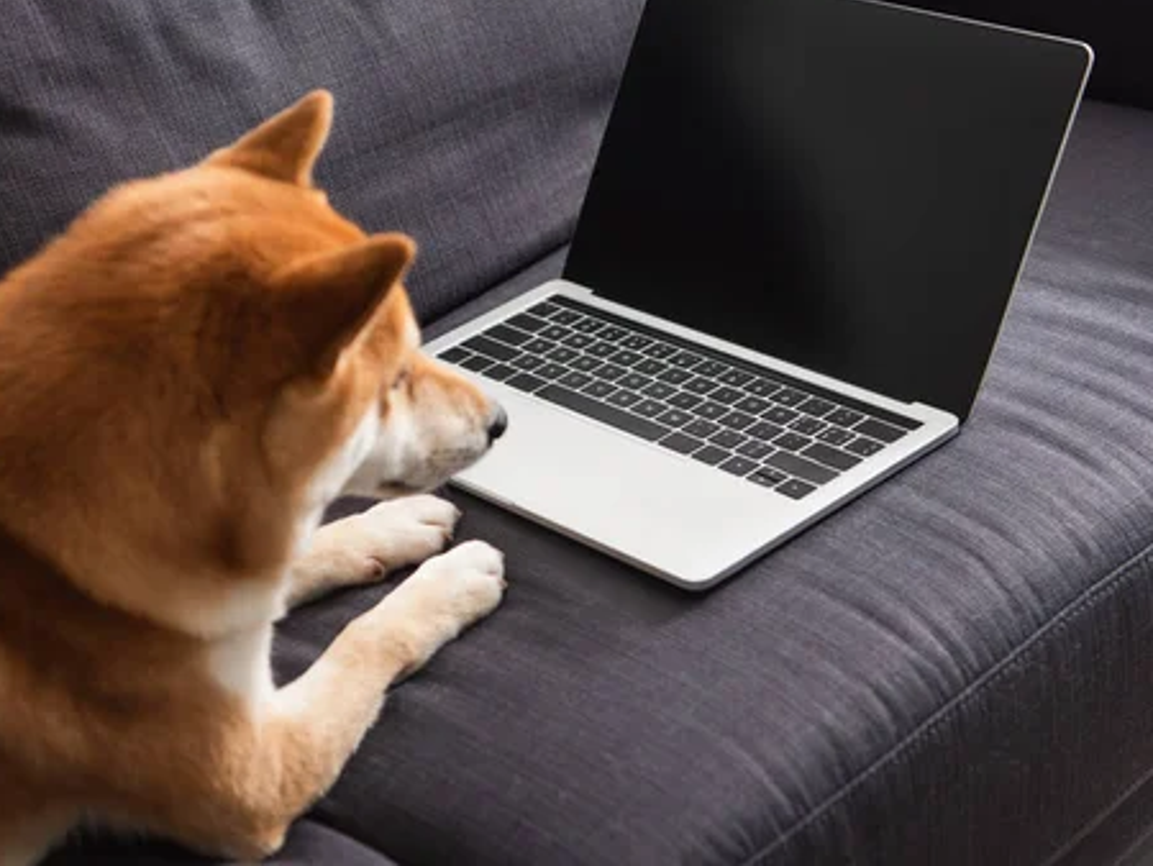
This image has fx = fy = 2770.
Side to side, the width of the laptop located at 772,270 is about 0.27 m.
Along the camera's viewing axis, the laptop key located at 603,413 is 1.59 m out.
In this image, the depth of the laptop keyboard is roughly 1.60 m.
